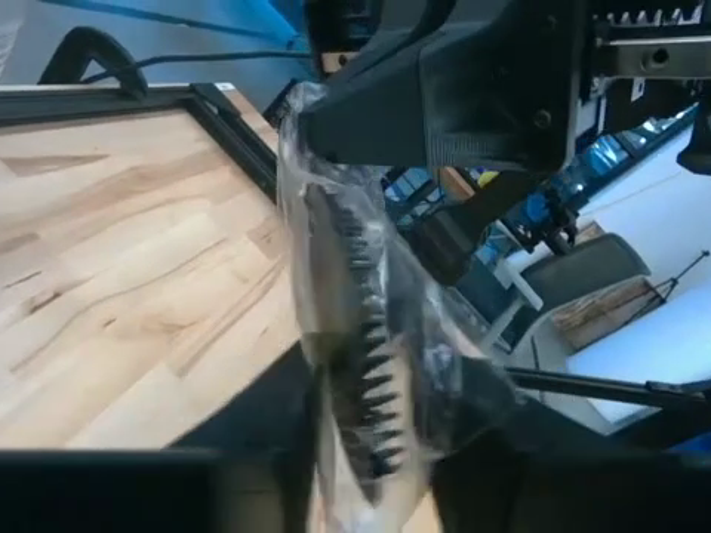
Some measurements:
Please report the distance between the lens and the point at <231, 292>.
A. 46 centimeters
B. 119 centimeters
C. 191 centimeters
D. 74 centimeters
A. 46 centimeters
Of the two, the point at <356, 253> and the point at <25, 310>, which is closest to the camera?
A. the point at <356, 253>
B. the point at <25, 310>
A. the point at <356, 253>
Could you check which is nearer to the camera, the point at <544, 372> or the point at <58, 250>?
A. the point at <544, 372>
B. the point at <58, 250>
B. the point at <58, 250>
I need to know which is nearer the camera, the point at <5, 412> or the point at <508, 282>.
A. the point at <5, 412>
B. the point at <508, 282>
A. the point at <5, 412>
